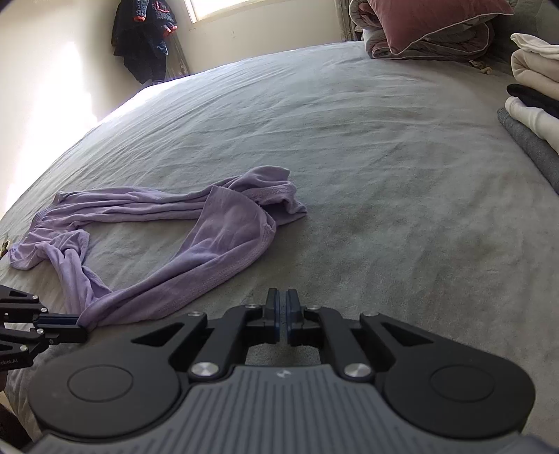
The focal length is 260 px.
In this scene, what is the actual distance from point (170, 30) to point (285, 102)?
230.4cm

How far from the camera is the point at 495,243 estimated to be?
153 mm

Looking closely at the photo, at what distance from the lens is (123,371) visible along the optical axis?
0.047 m

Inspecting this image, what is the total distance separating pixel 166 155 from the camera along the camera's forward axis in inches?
16.34

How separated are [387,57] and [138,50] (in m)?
2.246

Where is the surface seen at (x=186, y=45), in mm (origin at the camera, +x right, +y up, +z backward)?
(-977, 1921, -2037)

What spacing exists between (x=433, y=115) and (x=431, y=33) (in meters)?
0.415

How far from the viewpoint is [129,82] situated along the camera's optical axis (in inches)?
75.03

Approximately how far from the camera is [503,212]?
0.559 feet

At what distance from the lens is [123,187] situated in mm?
362

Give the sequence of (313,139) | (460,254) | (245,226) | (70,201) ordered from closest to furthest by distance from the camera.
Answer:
(460,254) < (245,226) < (313,139) < (70,201)

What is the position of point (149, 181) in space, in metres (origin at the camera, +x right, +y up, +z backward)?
(-0.206, 0.079, -0.363)

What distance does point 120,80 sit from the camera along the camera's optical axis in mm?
1808

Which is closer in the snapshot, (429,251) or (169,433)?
(169,433)

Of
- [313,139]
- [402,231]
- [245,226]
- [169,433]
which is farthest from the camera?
[313,139]

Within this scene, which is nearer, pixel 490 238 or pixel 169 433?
pixel 169 433

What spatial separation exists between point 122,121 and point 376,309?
1.216 m

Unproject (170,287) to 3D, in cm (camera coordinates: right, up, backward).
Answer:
(-8.7, -4.4, -18.8)

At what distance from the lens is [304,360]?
0.138m

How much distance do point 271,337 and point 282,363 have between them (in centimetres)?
6.1

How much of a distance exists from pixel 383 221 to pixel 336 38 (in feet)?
7.836

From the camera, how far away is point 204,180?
1.038ft

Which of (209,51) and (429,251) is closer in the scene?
(429,251)
